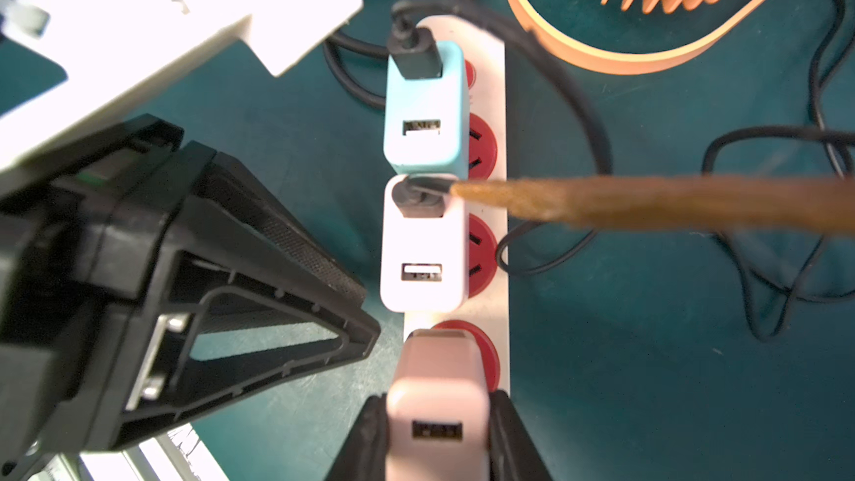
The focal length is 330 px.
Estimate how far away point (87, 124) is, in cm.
7.9
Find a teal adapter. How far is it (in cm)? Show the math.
Location: (426, 141)
Edge pixels: (385, 107), (468, 110)
Size in pixels = √((468 - 385)² + (110 - 107)²) = 83 px
True size ≈ 2.9 cm
Distance from the camera = focal length · true size / size in pixels = 330 · 2.9 / 83 = 11.5 cm
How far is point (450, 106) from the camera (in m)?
0.114
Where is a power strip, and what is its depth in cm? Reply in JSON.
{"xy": [485, 310], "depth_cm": 15.9}
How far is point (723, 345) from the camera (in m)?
0.163
